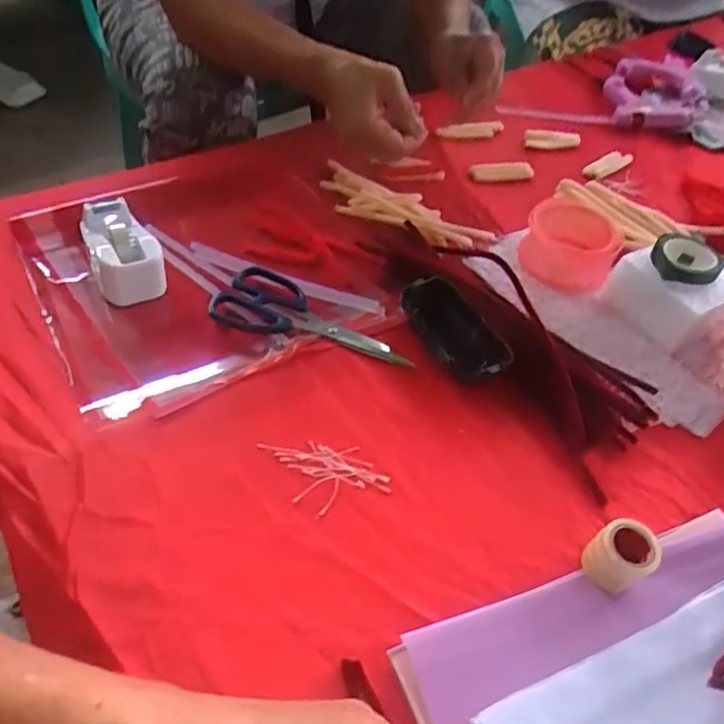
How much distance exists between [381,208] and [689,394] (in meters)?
0.33

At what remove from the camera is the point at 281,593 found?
0.41 metres

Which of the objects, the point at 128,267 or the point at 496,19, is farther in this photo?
the point at 496,19

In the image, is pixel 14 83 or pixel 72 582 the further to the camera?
pixel 14 83

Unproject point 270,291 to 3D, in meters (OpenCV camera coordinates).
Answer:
(-0.079, -0.061, 0.579)

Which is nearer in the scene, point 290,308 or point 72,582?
point 72,582

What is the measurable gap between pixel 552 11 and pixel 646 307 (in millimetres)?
755

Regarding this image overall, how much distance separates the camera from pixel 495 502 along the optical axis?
0.47 meters

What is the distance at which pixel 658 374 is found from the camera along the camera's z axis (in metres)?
0.56

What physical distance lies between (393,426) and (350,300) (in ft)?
0.45

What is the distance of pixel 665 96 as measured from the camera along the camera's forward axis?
902mm

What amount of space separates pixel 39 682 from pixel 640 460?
1.378 ft

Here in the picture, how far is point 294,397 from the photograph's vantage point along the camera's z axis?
1.659 feet

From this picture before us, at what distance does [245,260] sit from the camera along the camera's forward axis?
2.005ft

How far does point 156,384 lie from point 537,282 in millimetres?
351

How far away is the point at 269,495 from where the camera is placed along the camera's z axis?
1.500ft

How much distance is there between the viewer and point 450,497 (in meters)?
0.47

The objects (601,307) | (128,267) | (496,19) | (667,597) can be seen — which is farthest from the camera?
(496,19)

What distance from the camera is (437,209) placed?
0.68m

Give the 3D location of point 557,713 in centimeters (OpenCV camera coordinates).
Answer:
(11.2, 20.1, 38.3)

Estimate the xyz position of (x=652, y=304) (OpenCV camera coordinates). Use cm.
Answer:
(25.2, -5.0, 58.2)

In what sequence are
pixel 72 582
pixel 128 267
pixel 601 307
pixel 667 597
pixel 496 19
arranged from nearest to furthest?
pixel 72 582
pixel 667 597
pixel 128 267
pixel 601 307
pixel 496 19

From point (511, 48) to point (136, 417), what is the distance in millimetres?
1393
